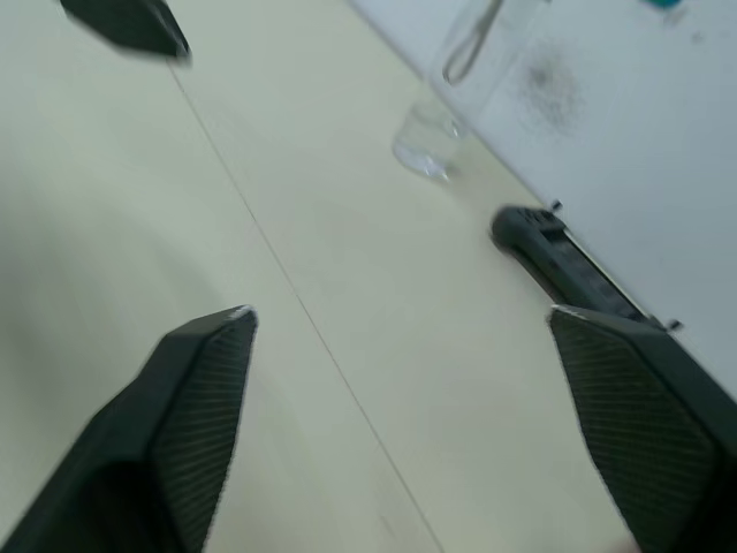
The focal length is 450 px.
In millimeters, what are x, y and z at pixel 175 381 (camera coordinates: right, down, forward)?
(-27, 15, 64)

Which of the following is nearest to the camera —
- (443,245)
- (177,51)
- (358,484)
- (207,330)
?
(207,330)

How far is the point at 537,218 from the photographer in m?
0.471

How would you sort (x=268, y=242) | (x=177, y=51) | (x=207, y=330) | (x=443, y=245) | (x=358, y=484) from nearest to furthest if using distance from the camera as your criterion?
(x=207, y=330) < (x=177, y=51) < (x=358, y=484) < (x=268, y=242) < (x=443, y=245)

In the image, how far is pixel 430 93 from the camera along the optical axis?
46.6cm

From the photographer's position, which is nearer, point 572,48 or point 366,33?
point 572,48

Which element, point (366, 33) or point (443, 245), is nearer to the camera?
point (443, 245)

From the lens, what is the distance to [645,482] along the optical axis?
69mm

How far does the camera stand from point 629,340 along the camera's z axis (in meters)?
0.072

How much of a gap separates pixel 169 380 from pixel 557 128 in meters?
0.593

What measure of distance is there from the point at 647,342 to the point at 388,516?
0.215 metres

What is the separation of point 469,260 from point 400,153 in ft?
0.507

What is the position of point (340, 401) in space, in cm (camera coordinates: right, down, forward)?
(-1.6, 7.6, 27.7)

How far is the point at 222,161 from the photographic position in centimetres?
36.8

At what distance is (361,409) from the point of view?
0.279m

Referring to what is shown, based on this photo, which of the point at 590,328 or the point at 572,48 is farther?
the point at 572,48

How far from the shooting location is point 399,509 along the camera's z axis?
25.1cm

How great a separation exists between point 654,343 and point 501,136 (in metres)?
0.605

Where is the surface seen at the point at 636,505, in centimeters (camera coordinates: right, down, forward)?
(4.3, 3.6, 7.1)

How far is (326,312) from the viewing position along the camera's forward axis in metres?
0.312

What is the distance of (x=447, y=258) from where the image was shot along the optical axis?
1.362ft

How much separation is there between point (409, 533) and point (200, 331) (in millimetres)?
218

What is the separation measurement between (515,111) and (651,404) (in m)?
0.603
